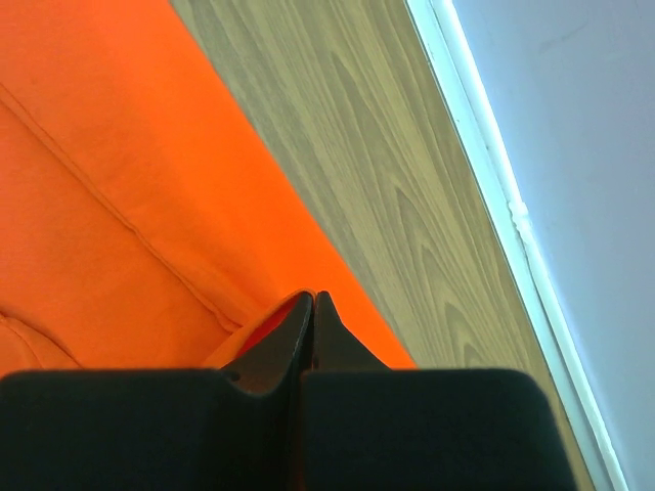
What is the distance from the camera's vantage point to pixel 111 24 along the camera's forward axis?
0.209 m

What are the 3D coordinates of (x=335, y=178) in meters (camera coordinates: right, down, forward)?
(0.004, -0.045, 0.262)

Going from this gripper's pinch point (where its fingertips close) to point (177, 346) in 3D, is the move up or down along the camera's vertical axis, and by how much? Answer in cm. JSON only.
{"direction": "down", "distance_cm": 3.4}

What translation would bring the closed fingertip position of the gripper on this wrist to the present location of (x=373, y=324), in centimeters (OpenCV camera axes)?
(3.3, 3.0, 11.3)

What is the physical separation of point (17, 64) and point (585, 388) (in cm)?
46.0

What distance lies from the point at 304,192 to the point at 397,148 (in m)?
0.077

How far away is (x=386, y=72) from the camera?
280 millimetres

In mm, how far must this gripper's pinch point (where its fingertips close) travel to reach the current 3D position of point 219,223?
99

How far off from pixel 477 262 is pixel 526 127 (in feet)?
0.356

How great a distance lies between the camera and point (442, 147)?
0.297 metres

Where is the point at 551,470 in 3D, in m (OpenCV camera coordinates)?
(0.016, 0.016, 0.029)

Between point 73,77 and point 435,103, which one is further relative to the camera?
point 435,103

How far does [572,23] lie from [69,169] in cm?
30.2

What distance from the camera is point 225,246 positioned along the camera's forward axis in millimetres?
224

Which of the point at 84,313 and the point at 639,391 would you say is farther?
the point at 639,391

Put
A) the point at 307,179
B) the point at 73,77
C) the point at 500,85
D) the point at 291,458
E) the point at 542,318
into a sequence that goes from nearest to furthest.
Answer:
the point at 291,458 < the point at 73,77 < the point at 307,179 < the point at 500,85 < the point at 542,318

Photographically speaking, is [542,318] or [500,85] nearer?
[500,85]

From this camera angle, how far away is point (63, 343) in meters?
0.200

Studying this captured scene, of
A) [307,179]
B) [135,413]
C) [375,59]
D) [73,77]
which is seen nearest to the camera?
[135,413]

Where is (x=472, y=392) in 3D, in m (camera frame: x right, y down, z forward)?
(0.012, 0.012, 0.033)

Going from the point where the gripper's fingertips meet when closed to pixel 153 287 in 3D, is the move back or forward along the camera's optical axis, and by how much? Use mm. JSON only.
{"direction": "forward", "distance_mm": 66}

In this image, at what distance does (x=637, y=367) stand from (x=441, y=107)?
0.253 m

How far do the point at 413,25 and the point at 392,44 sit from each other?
0.089ft

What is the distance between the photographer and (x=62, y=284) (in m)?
0.200

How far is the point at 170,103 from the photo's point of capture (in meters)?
0.218

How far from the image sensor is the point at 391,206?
27.7 cm

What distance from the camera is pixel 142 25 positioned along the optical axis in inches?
8.46
